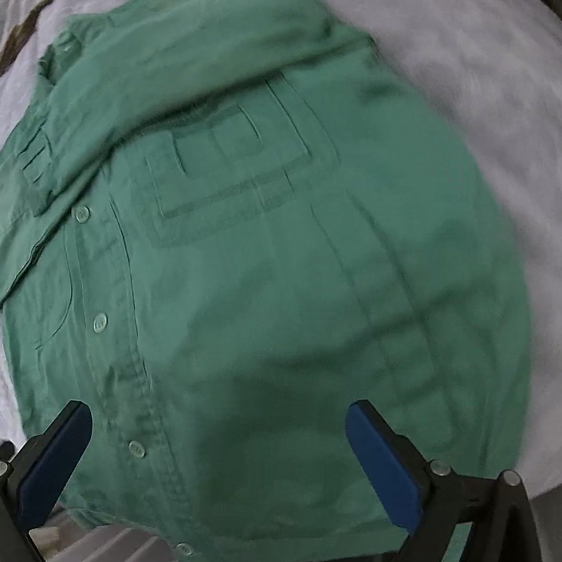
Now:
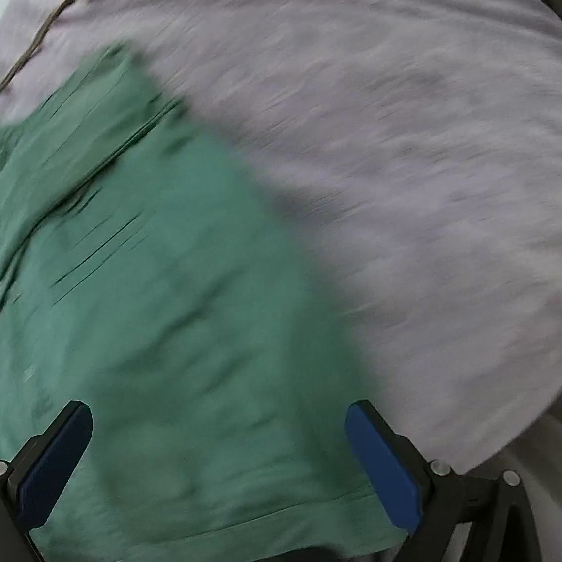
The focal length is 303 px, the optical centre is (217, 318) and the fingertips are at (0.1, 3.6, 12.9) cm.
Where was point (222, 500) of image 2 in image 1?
[366, 512]
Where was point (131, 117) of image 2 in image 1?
[297, 32]
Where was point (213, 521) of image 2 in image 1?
[339, 528]
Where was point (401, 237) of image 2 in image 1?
out of view
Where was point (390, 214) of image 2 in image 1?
out of view
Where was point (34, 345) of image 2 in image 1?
[112, 288]
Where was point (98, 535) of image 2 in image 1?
[167, 518]
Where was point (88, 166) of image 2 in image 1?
[225, 75]
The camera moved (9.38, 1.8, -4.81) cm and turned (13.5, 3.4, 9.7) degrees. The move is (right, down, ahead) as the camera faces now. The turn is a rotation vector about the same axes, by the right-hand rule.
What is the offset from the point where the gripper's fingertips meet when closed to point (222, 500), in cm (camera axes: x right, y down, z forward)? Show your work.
Same point in image 1: (366, 512)
Lens distortion: too large to triangulate
Depth by eye ≈ 16.5 cm
Right of the camera ≈ 0.3 cm
Down from the camera ≈ 11.4 cm
From the fingertips = (right, down, depth) - fingertips = (0.3, 11.4, 16.5) - (0.1, 3.6, 12.9) = (0.2, 7.8, 3.6) cm
Between the fingers? no
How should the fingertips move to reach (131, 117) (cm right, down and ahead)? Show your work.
Same point in image 1: (297, 32)
Lens distortion: too large to triangulate
Depth by eye ≈ 22.9 cm
Right of the camera ≈ -8.1 cm
Down from the camera ≈ -18.7 cm
From the fingertips = (right, down, depth) - fingertips = (-8.1, -18.7, 22.9) - (0.1, 3.6, 12.9) = (-8.2, -22.3, 10.0) cm
Between the fingers? no
